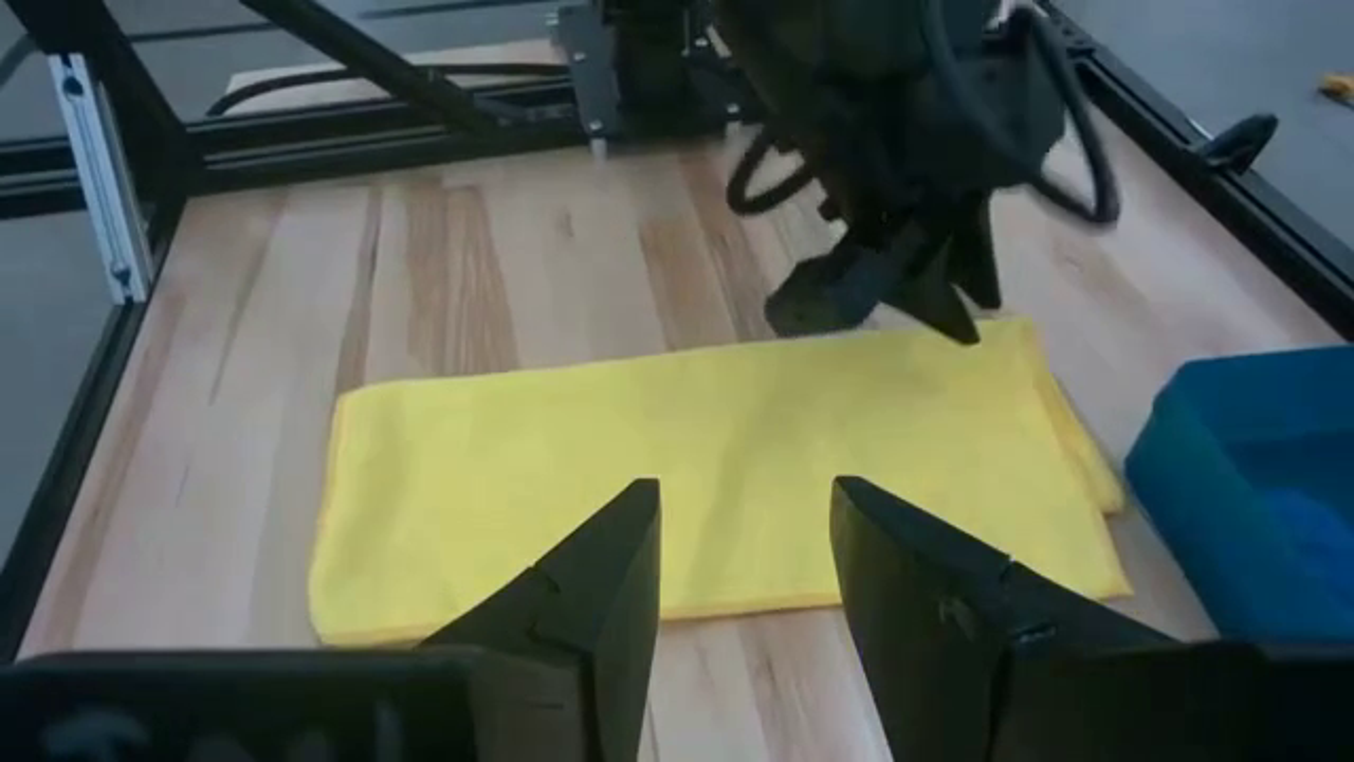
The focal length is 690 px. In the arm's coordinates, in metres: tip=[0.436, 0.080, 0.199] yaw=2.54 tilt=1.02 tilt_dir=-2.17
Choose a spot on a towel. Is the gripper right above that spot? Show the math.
Towel: at (720, 477)
Spot straight below the gripper: (702, 754)
Gap right in the picture: about 0.011 m
Gap up in the picture: about 0.129 m
Picture right, in the arm's axes = (cos(yaw), sin(yaw)) = (cos(2.54), sin(2.54)) = (-0.824, 0.566)
Picture up, in the arm's axes = (-sin(yaw), cos(yaw)) = (-0.566, -0.824)
Move = gap right * picture right + gap up * picture up = 0.011 * (-0.824, 0.566) + 0.129 * (-0.566, -0.824) = (-0.082, -0.100) m
Goal = tip + move = (0.436, 0.080) + (-0.082, -0.100) = (0.354, -0.020) m
Length of the move = sqrt((-0.082)^2 + (-0.100)^2) = 0.129 m
Lined up (within 0.02 m)? 0.129 >= 0.02, so no
